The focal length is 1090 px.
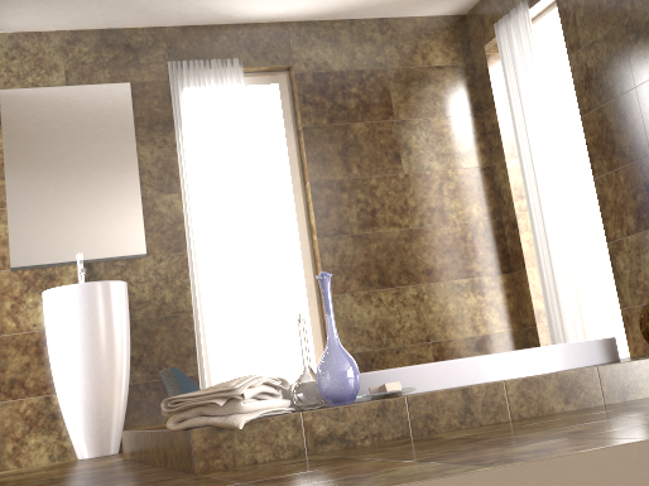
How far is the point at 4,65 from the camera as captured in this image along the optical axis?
6459 mm

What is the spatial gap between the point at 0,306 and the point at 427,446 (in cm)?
393

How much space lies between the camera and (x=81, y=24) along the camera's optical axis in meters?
6.53

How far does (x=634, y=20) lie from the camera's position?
5.45m

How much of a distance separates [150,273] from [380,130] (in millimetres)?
1735

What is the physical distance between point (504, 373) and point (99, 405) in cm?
290

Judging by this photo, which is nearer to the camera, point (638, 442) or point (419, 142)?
point (638, 442)

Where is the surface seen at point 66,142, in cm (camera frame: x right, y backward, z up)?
(-153, -648, 60)

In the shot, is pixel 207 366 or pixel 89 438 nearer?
pixel 89 438

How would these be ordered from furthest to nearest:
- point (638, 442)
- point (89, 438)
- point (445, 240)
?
point (445, 240)
point (89, 438)
point (638, 442)

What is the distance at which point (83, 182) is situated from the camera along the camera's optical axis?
255 inches

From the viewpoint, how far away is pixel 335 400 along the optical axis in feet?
11.2

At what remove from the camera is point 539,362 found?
3.75 meters

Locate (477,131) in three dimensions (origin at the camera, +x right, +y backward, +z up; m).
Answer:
(1.02, -7.24, 0.74)

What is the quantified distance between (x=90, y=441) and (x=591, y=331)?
278 cm

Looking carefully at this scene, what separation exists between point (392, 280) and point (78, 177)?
2018mm

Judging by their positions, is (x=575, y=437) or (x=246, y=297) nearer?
(x=575, y=437)

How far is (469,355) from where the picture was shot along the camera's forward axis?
22.9 feet

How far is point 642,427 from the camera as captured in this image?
2475 millimetres

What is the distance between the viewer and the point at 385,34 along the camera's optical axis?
717 centimetres

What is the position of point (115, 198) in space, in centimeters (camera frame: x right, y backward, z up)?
(-124, -651, 27)

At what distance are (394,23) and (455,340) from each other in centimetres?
211

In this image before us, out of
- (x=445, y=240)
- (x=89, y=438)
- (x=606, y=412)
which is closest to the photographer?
(x=606, y=412)
